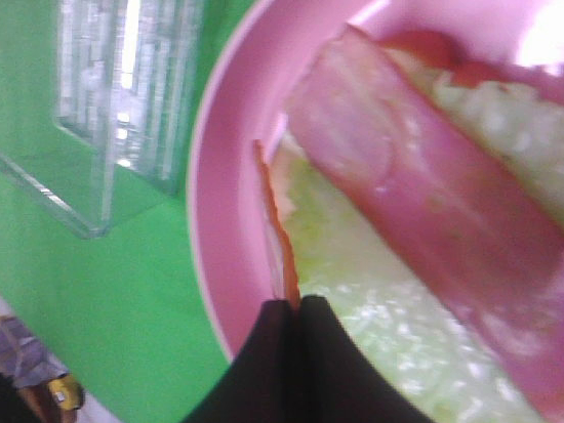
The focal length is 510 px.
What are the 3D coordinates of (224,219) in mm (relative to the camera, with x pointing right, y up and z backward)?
(-25, -4, -221)

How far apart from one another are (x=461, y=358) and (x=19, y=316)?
0.416 m

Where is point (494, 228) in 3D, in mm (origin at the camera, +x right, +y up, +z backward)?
(55, -4, -133)

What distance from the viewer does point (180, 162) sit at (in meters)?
0.260

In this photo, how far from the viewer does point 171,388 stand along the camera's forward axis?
0.324 meters

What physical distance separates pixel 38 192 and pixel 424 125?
0.201 meters

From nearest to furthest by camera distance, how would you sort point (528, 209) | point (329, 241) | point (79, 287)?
point (528, 209), point (329, 241), point (79, 287)

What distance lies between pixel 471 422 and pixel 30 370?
1004mm

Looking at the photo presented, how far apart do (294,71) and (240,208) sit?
2.55 inches

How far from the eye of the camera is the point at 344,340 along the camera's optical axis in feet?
0.316

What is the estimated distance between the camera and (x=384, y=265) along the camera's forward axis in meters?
0.160

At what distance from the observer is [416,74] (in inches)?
5.57

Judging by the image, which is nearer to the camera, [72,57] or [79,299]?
[72,57]

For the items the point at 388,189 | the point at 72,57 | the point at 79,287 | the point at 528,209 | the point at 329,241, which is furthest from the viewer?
the point at 79,287

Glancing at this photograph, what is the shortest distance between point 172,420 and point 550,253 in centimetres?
27.8

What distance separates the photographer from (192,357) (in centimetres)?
30.0

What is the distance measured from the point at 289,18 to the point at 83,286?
0.265 m

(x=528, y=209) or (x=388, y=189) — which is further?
(x=388, y=189)

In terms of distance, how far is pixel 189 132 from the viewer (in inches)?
9.86

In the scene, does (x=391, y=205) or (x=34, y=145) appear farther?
(x=34, y=145)

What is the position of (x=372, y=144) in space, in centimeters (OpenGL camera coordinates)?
(2.7, 2.0, -15.2)

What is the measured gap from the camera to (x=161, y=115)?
26.0cm

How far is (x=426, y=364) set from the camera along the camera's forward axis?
0.163 metres
